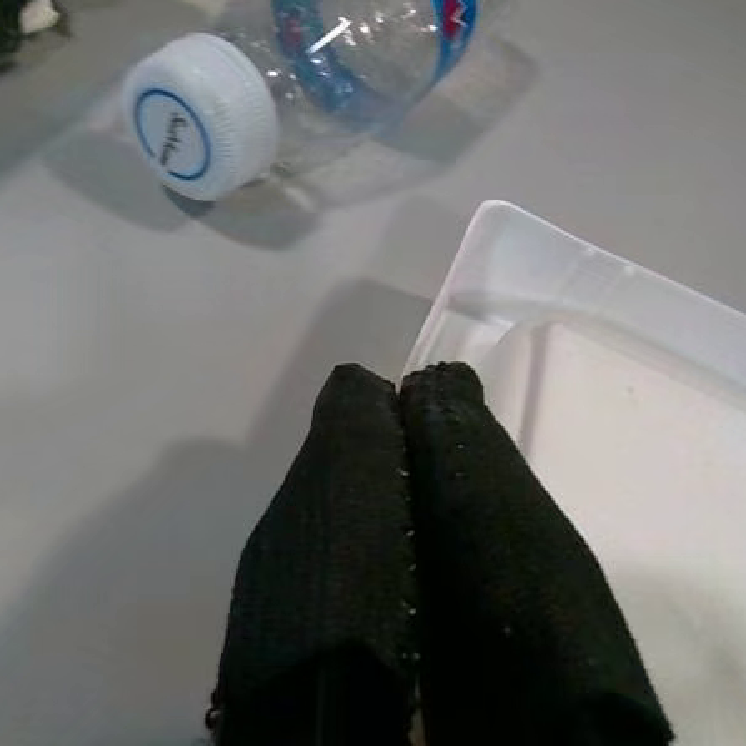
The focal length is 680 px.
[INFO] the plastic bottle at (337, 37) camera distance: 6.6 inches
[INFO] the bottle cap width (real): 1.3 inches
